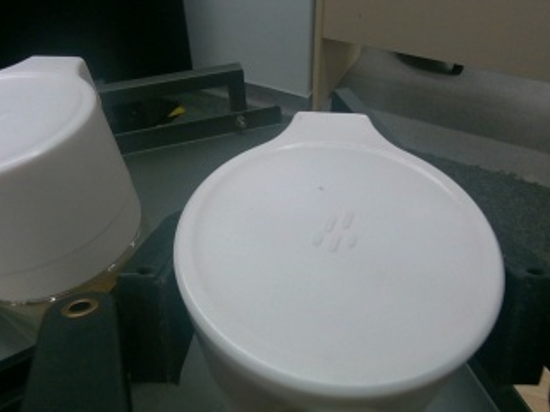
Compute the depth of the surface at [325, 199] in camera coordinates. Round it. 8 cm.
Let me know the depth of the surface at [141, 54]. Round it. 164 cm.
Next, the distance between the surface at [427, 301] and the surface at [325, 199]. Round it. 3 cm.
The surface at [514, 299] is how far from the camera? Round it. 7 cm.
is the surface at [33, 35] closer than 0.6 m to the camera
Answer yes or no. No.
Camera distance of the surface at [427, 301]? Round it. 6 cm.
